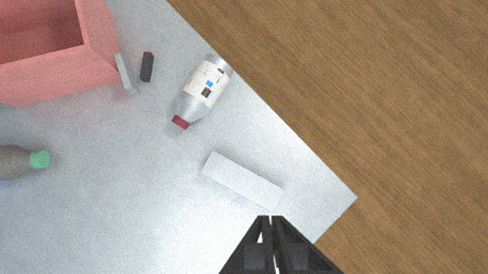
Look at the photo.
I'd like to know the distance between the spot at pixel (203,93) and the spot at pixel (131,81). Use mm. around 130 millimetres
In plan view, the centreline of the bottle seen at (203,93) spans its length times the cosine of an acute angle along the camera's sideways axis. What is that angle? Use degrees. around 58 degrees
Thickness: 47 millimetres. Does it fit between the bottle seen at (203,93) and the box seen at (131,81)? yes
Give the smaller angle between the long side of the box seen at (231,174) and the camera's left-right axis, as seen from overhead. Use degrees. around 29 degrees
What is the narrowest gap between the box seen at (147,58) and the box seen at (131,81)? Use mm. around 10 millimetres
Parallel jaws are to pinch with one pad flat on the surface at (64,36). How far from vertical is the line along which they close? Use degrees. around 0 degrees
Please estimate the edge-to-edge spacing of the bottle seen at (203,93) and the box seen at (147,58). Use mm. around 69 millimetres
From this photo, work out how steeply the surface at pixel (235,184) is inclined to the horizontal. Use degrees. around 0 degrees
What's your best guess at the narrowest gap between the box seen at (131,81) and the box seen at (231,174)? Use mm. around 174 millimetres
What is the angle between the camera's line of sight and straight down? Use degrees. around 7 degrees
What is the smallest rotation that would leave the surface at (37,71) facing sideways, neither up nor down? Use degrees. around 0 degrees
